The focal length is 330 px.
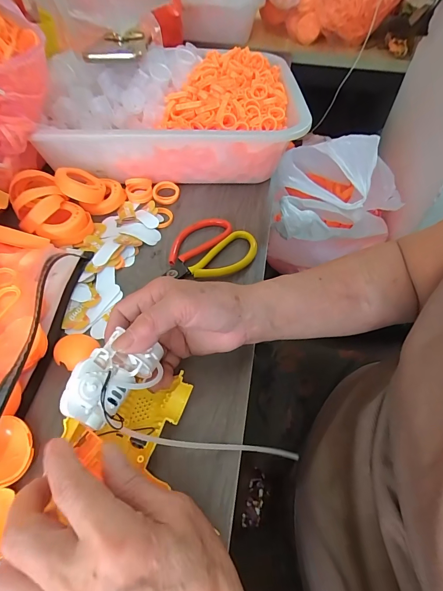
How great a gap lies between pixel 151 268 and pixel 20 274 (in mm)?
128

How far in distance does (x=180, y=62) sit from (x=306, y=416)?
51.5 centimetres

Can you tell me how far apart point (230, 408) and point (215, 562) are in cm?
12.3

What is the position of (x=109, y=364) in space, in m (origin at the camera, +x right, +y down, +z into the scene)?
(-0.077, 0.047, 0.226)

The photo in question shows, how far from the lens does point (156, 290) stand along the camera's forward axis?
0.257 meters

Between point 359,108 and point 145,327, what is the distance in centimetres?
95.6

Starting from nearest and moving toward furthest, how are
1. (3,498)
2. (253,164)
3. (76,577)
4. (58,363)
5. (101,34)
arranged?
(76,577) → (3,498) → (58,363) → (253,164) → (101,34)

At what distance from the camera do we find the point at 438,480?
17.1 cm

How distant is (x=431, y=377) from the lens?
19.9cm

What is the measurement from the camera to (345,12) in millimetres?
776

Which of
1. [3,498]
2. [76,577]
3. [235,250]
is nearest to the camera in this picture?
[76,577]

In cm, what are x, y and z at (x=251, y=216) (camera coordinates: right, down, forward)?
(3.8, -10.2, 42.5)

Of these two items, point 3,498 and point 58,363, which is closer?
point 3,498

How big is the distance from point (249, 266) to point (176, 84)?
0.976 feet

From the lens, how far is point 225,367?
0.958ft

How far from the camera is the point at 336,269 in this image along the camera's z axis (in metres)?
0.301

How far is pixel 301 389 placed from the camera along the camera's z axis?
0.413 m

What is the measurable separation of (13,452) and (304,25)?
1.046 metres

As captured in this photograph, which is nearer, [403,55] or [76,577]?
[76,577]

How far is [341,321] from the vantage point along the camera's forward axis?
0.969ft

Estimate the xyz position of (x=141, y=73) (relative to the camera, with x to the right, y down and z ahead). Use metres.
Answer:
(-0.111, -0.305, 0.454)

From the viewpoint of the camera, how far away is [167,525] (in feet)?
0.525

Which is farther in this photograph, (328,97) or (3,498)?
(328,97)
